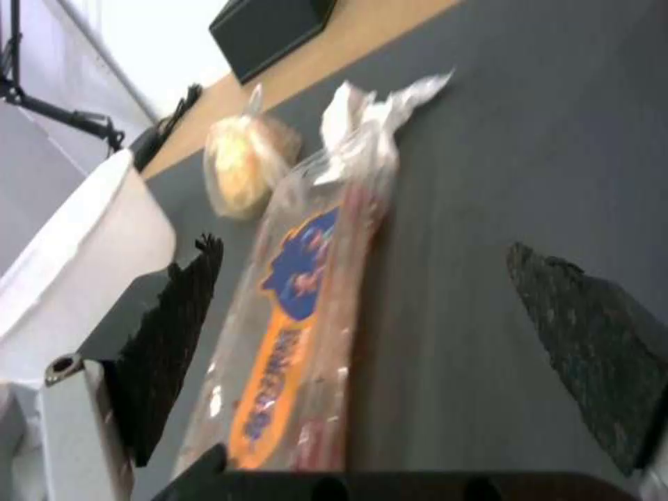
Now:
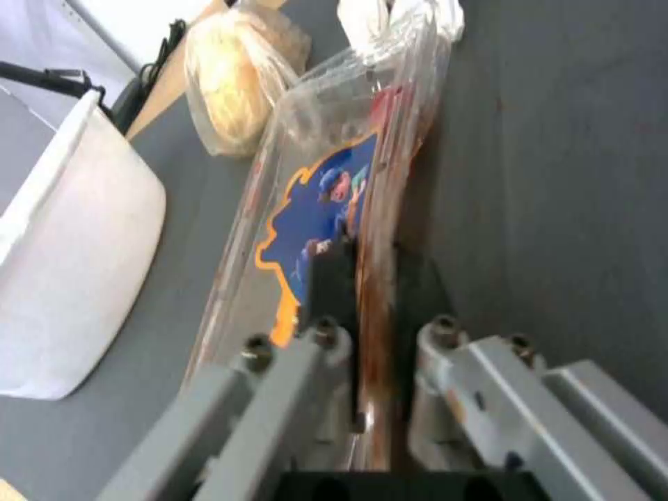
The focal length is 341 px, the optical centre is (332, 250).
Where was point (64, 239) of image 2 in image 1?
[99, 267]
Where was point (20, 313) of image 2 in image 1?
[60, 319]
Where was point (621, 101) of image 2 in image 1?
[470, 234]
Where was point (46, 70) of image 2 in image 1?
[75, 111]
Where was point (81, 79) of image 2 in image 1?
[105, 123]
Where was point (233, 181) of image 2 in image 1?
[233, 238]
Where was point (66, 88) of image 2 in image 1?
[91, 129]
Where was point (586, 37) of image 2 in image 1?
[462, 189]
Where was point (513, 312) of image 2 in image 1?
[397, 350]
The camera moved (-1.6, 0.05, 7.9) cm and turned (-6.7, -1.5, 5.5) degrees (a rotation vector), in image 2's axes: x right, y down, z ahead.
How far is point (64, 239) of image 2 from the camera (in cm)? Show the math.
Same point in image 1: (99, 267)
Lens distortion: small
Corrected for the turn = (99, 267) rotated by (6.7, 1.5, -5.5) degrees = (113, 249)
Shift in x = 113 - 64 = 49 px
Pixels from centre = 113 - 332 = -219 px
Depth = (focal length * move right - pixels from centre * move ahead) / shift = (341 * (-1.6) - (-219) * 7.9) / 49 = (-545.6 - (-1730.1)) / 49 = 1184.5 / 49 = 24.2 cm
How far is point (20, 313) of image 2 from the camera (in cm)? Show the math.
Same point in image 1: (60, 319)
Lens distortion: small, but non-square pixels can throw off triangulation
Estimated depth ~ 23.2 cm
